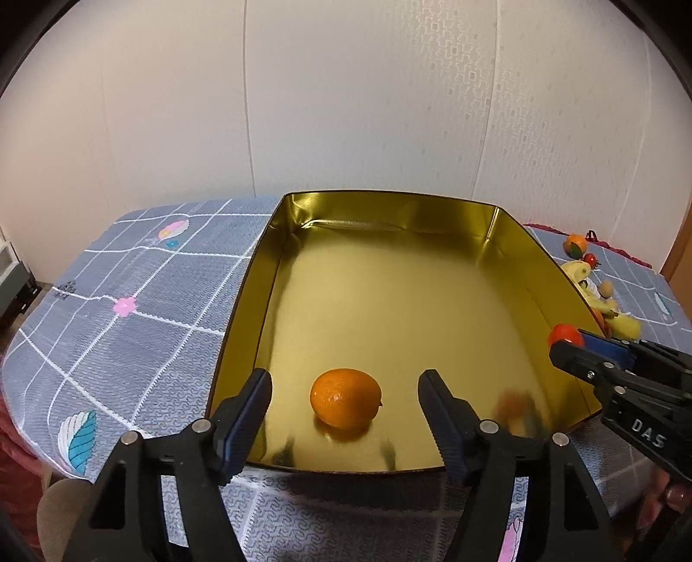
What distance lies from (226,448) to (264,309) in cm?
15.9

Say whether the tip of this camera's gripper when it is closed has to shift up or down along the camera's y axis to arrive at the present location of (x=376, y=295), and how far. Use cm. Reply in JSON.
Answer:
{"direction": "up", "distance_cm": 4.0}

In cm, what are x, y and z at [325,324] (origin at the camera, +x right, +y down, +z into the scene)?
(-1.4, 1.8, 21.2)

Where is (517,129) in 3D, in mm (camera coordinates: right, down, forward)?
(288, -284, 299)

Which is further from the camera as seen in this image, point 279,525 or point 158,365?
point 158,365

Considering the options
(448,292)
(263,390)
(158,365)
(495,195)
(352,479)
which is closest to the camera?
(263,390)

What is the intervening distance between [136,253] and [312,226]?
0.863 ft

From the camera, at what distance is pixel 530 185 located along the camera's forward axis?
35.9 cm

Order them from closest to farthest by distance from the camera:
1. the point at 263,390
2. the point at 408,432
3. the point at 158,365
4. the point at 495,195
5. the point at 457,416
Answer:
the point at 457,416
the point at 263,390
the point at 408,432
the point at 158,365
the point at 495,195

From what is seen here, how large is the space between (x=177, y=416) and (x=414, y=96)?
478 mm

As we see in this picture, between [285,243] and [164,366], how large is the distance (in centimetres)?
18.2

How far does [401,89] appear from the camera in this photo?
30.1 cm

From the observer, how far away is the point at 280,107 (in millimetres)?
339

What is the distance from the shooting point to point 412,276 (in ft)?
0.85

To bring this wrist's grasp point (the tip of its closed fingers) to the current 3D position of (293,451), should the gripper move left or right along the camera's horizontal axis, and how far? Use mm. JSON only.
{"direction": "left", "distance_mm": 30}

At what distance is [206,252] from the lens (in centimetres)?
29.3

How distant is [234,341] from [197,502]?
0.11 m

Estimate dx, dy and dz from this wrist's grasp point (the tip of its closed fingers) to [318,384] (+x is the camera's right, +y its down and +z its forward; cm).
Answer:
(-1.3, 1.1, 1.1)

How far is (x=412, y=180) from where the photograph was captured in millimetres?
404

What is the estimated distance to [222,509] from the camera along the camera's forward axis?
0.141ft

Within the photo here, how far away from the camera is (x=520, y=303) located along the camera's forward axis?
23.4cm

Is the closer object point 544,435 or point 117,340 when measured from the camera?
point 544,435

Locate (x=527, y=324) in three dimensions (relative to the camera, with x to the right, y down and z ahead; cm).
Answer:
(17.9, 2.2, 21.4)

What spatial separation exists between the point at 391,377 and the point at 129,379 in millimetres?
210

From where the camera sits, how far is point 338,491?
122mm

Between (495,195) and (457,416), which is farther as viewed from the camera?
(495,195)

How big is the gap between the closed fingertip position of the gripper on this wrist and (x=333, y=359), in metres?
0.06
